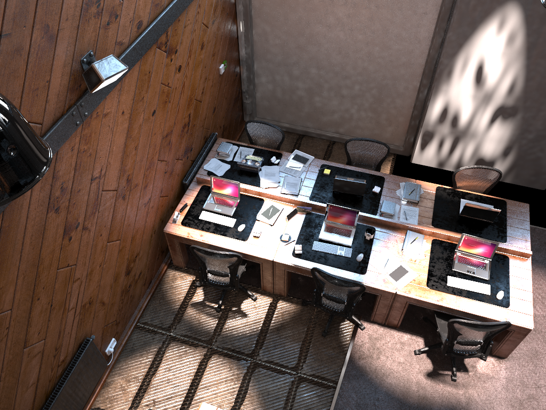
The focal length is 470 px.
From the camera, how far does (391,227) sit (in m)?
5.58

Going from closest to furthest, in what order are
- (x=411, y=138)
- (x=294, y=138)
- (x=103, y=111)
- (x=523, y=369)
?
(x=103, y=111), (x=523, y=369), (x=411, y=138), (x=294, y=138)

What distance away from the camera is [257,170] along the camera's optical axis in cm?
613

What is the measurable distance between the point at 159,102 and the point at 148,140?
43 cm

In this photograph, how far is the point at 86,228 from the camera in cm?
426

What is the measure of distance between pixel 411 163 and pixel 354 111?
120 centimetres

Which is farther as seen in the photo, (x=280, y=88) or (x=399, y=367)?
(x=280, y=88)

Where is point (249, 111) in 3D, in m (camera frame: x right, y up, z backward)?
(-0.39, 1.52, -7.70)

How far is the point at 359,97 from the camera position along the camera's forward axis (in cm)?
699

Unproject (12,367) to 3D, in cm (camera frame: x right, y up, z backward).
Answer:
(-205, -127, -372)

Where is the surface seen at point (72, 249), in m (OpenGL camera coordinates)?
(-1.75, -0.38, -4.12)

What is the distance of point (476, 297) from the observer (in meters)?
4.96

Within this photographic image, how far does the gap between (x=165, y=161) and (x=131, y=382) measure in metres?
2.48

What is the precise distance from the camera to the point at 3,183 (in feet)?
5.62

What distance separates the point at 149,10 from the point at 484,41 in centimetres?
378

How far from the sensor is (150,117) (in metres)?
4.90

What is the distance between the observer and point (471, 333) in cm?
464

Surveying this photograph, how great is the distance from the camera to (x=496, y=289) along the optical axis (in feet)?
16.5

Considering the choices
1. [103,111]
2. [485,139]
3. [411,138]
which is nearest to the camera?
[103,111]

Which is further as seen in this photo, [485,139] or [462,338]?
[485,139]

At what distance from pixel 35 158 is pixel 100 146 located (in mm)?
2472

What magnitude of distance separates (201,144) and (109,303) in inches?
96.7

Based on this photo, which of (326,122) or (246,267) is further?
(326,122)
